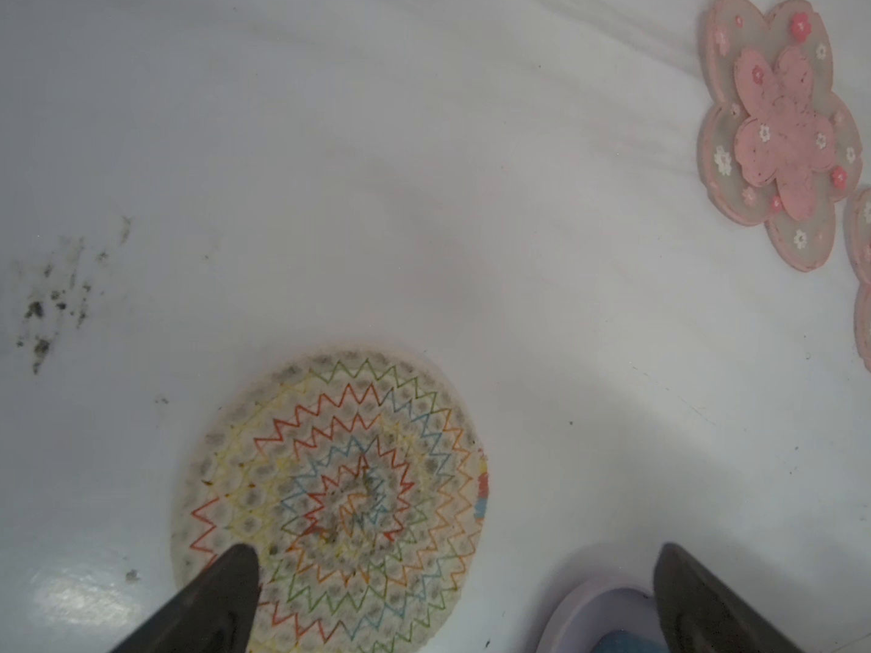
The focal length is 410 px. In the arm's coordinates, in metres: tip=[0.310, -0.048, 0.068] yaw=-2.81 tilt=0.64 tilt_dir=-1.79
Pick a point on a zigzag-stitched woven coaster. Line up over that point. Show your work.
Zigzag-stitched woven coaster: pixel (338, 470)
Going straight down, the gripper lands at: (391, 497)
Offset right in the image ≈ -0.019 m
Offset up in the image ≈ 0.011 m
Image right, in the arm's axes = (cos(yaw), sin(yaw)) = (cos(-2.81), sin(-2.81)) = (-0.946, -0.326)
Image up, in the arm's axes = (-sin(yaw), cos(yaw)) = (0.326, -0.946)
Move = offset right × image right + offset up × image up = -0.019 × (-0.946, -0.326) + 0.011 × (0.326, -0.946) = (0.022, -0.004) m
Goal = tip + move = (0.310, -0.048) + (0.022, -0.004) = (0.332, -0.052) m
Distance to move = √(0.022² + (-0.004)²) = 0.022 m
Lined up before the move (within 0.02 m)? 0.022 ≥ 0.02, so no
